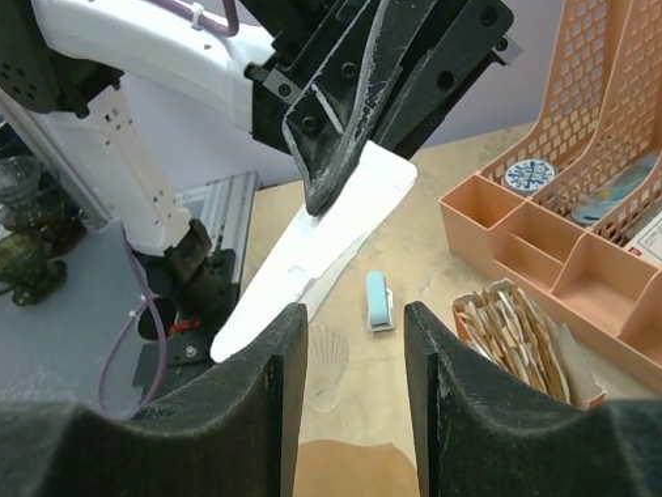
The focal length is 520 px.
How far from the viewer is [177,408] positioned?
74mm

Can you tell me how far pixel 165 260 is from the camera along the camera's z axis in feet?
2.00

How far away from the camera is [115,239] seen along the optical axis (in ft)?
3.02

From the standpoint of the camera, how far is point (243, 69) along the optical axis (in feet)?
1.16

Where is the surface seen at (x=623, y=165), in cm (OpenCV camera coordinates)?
(38.7, -11.0, 65.7)

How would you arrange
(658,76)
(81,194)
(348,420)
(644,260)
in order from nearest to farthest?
(644,260), (348,420), (658,76), (81,194)

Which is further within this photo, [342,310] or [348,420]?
[342,310]

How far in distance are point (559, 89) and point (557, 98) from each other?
0.01 m

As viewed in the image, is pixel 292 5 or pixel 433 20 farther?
pixel 292 5

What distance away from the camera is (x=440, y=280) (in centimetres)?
64.6

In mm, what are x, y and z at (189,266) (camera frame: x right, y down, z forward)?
(-172, 22, 637)

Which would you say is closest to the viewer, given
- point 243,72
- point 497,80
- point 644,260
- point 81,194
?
point 243,72

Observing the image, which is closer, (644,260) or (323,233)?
(323,233)

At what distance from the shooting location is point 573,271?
0.54 metres

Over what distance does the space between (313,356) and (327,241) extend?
0.45 meters

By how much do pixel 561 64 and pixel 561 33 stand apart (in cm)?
3.9

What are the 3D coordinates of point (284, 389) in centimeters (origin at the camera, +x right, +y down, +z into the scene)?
(-0.9, 2.6, 9.7)

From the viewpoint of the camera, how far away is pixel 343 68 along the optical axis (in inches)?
8.93

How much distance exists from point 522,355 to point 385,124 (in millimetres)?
277

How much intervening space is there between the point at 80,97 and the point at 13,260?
50.5cm

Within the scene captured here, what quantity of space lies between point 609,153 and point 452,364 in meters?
0.64

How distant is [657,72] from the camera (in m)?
0.60

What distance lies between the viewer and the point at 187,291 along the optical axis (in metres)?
0.67
